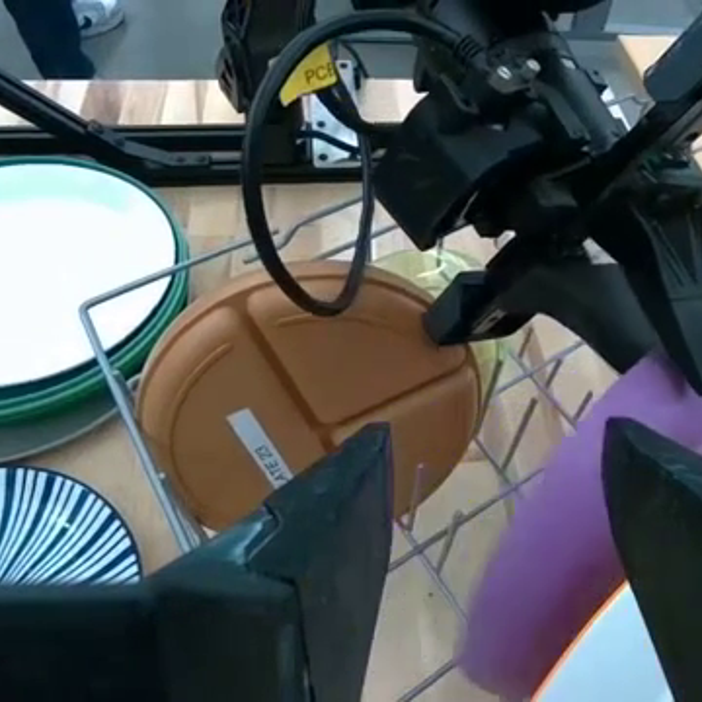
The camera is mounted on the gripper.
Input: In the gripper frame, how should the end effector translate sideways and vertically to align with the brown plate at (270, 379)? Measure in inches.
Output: The gripper should go 3.6in to the left and 2.6in down.
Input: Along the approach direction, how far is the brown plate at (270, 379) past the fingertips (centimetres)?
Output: Around 18.4cm to go.
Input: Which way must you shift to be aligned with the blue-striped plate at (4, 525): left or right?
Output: I'd say left.
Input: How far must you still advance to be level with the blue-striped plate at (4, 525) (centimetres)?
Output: Something like 24.6cm.
